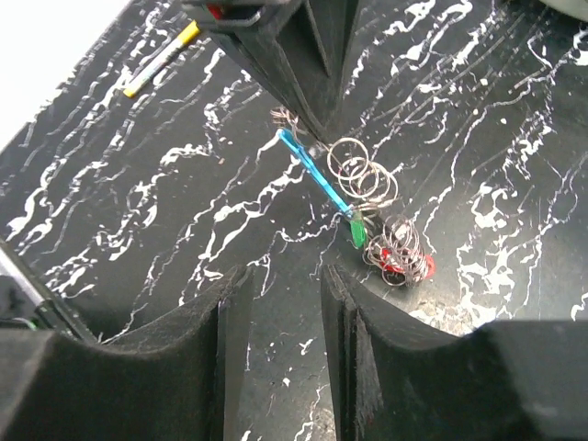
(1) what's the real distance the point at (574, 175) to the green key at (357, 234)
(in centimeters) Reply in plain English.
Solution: Looks like 19.5 cm.
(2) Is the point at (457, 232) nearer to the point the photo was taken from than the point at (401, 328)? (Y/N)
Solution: N
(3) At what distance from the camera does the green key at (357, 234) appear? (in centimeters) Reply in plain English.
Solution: It's about 33.8 cm away.
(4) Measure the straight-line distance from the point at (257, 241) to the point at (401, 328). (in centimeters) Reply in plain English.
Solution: Around 29.1 cm.
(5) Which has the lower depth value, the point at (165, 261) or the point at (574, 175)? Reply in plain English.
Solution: The point at (574, 175), I think.
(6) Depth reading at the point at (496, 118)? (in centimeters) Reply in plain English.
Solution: The camera is 34.5 cm from the point at (496, 118).
